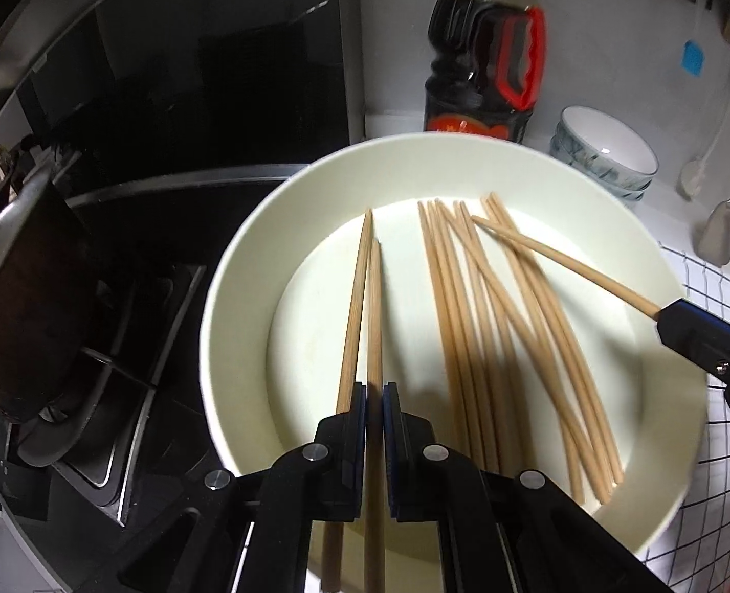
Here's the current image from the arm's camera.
As far as I can tell, the surface at (x=324, y=465) is 7.1 centimeters from the camera.
The picture puts the surface at (x=383, y=178) at a depth of 22.4 centimeters.
The camera is separated from the surface at (x=291, y=183) by 17.9 centimeters.
In this image, the depth of the surface at (x=474, y=157) is roughly 21.9 centimeters.
Measured in 3D, the distance from the surface at (x=324, y=465) to the surface at (x=474, y=157) is 23.4 centimeters.
The Euclidean distance from the surface at (x=291, y=183) to the surface at (x=383, y=178) measures 7.6 centimeters.
In camera coordinates, the surface at (x=310, y=454) has a depth of 7.4 centimeters.
In this image, the depth of the surface at (x=200, y=139) is roughly 29.4 centimeters.
